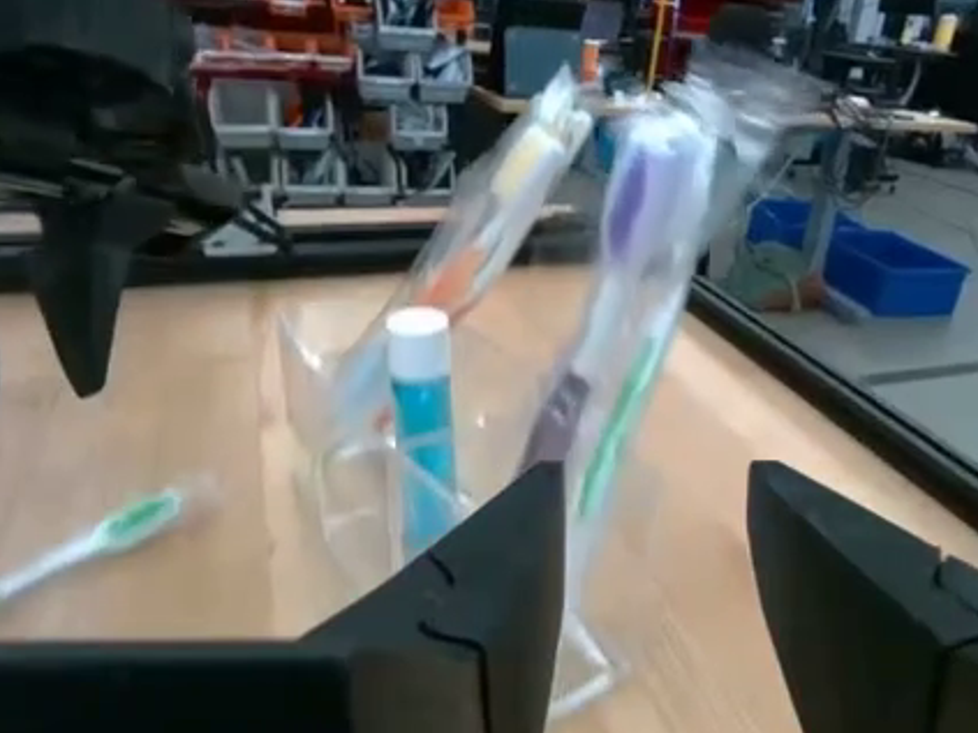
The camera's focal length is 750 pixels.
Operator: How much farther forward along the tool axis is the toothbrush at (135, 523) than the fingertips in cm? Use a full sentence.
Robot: Depth-wise, along the approach, the toothbrush at (135, 523) lies in front of the fingers by 15.0 centimeters.
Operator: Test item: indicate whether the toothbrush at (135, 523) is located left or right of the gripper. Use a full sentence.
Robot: Relative to the end effector, the toothbrush at (135, 523) falls on the left.
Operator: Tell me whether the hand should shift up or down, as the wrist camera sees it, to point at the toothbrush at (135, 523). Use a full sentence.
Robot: In the wrist camera image, pointing straight at the toothbrush at (135, 523) requires the gripper to move down.
